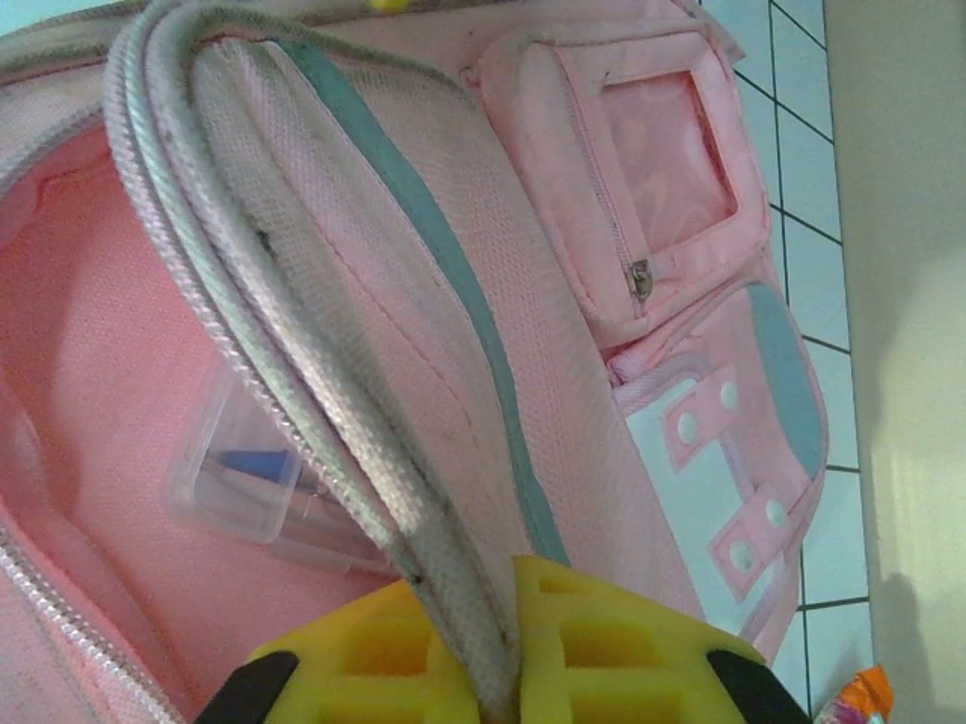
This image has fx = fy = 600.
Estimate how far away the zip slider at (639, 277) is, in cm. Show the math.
True size ≈ 1.4 cm
Endpoints: (636, 261), (645, 299)
Size in the image = √((645 - 636)² + (299 - 261)²) = 39 px
Depth = focal length · true size / size in the image = 600 · 1.4 / 39 = 21.5 cm
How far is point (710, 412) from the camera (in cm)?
24.3
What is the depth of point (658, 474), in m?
0.217
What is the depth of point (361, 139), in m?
0.101
